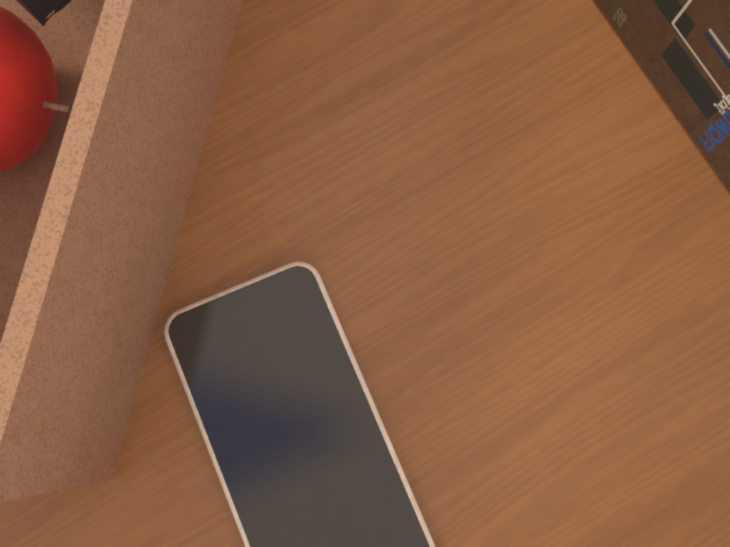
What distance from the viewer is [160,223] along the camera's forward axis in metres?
0.33

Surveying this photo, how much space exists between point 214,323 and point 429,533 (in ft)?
0.41

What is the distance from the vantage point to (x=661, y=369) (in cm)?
35.1

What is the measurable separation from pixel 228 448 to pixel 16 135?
0.15 metres

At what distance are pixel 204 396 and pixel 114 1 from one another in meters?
0.16

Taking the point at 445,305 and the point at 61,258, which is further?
the point at 445,305

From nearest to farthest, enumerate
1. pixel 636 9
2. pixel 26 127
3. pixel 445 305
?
pixel 26 127 → pixel 445 305 → pixel 636 9

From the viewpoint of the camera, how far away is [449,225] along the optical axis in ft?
1.19

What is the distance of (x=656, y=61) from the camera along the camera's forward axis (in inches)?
32.02

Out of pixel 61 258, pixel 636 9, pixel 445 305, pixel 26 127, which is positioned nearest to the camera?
pixel 61 258

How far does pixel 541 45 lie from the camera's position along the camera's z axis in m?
0.38

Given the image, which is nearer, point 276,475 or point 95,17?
point 276,475

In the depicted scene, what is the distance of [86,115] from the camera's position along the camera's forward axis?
245 mm

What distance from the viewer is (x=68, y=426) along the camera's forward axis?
27.7cm

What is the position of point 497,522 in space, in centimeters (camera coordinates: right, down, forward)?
(5.5, 10.4, 33.9)

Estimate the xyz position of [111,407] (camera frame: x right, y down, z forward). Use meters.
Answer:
(-0.099, 0.053, 0.319)

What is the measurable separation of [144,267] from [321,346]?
79 mm

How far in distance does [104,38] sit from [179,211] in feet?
0.37

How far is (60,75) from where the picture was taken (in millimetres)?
372

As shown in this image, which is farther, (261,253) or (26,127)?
(261,253)

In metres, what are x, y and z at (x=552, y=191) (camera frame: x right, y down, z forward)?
(0.084, -0.037, 0.366)

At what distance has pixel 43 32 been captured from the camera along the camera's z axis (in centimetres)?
37.6

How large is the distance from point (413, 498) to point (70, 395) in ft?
0.47
